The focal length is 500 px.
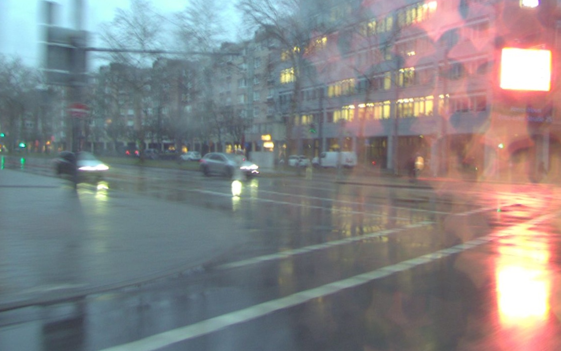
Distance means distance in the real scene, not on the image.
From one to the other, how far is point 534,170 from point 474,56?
13.8m

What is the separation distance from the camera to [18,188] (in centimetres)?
1640

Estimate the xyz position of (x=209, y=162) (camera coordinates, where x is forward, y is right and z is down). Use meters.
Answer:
(31.23, -4.55, -0.80)

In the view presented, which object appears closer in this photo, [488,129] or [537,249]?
[537,249]

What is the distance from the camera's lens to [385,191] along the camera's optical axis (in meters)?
21.1

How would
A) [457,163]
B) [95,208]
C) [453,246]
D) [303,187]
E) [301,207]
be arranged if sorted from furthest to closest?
[457,163], [303,187], [301,207], [95,208], [453,246]

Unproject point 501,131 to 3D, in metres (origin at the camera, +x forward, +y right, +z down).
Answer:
(50.46, 20.38, -4.03)

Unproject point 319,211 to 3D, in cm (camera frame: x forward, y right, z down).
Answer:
(1397, 99, 95)

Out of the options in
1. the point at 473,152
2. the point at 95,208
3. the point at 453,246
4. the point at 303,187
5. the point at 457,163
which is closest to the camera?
the point at 453,246

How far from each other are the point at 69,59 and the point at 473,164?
4373 centimetres

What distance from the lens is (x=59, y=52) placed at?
18782 mm

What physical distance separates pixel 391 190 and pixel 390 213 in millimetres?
8268

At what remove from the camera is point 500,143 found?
48.1m

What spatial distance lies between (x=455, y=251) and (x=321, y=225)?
10.9 ft

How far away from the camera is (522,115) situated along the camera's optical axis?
46.8 meters

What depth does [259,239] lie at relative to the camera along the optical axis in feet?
31.1

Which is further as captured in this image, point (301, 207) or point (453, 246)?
point (301, 207)

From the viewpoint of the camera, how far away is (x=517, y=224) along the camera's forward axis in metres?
12.5

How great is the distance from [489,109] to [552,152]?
696 centimetres

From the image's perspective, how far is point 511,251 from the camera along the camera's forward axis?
9143mm

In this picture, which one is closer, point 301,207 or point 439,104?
point 301,207

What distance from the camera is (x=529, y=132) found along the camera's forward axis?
50753 millimetres

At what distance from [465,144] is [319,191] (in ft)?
122
